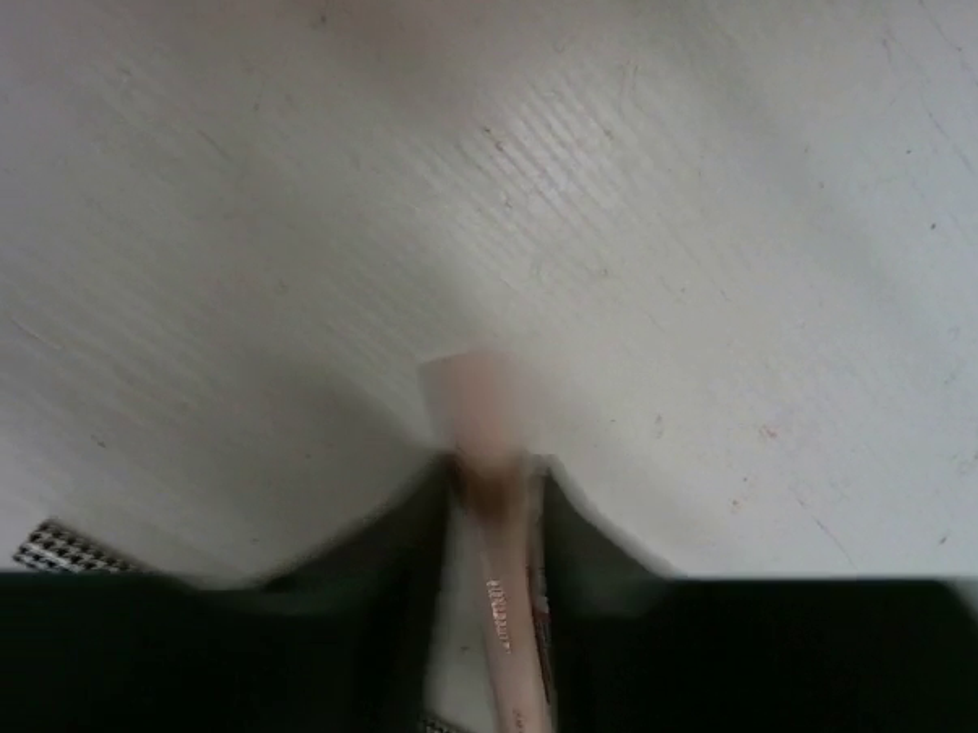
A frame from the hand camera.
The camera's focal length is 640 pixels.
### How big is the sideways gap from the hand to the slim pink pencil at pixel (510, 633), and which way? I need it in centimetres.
0.4 to the right

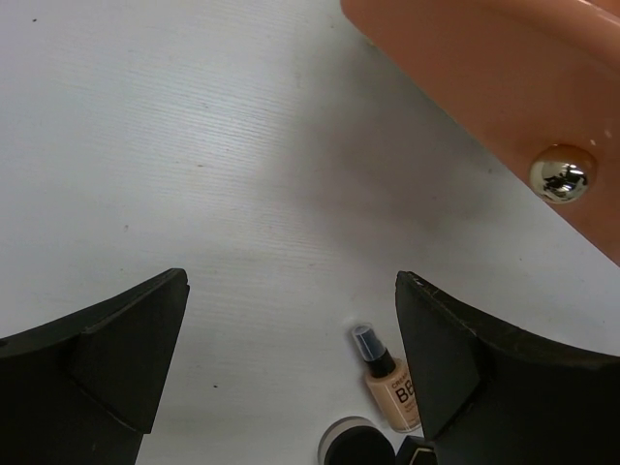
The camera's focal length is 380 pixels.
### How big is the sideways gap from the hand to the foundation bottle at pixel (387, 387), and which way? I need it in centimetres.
7.5 to the right

